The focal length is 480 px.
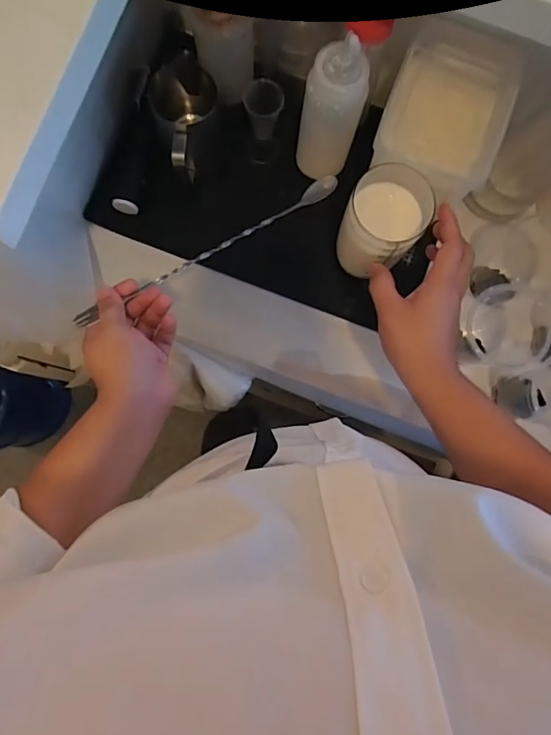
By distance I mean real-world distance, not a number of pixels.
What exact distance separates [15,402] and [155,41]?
0.779 meters

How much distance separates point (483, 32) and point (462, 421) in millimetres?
402

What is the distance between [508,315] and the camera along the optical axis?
2.046 ft

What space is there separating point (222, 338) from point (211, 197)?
7.38 inches

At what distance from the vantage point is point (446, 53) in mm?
520

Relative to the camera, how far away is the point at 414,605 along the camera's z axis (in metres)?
0.188

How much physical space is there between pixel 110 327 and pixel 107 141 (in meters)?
0.312

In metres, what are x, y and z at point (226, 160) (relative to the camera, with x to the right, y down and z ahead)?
(-0.064, -0.271, 0.631)

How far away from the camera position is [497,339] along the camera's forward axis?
623 millimetres

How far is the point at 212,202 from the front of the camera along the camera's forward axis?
639 millimetres

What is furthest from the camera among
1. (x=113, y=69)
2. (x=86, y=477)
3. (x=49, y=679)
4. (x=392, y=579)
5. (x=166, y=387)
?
(x=113, y=69)

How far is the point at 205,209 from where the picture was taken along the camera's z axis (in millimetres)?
639

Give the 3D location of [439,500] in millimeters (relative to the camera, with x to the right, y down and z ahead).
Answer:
(75, 61, 221)

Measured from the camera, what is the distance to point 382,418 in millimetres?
633

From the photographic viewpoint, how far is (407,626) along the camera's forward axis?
0.594 feet

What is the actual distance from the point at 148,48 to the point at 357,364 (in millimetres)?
493

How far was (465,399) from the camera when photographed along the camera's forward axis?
0.419 meters

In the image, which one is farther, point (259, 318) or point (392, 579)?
point (259, 318)

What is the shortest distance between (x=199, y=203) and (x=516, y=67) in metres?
0.387

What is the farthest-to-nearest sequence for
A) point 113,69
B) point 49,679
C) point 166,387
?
1. point 113,69
2. point 166,387
3. point 49,679

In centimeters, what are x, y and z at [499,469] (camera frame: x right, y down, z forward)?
(18.7, 8.6, 40.2)

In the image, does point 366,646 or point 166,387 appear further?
point 166,387

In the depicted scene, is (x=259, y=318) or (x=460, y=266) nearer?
(x=460, y=266)
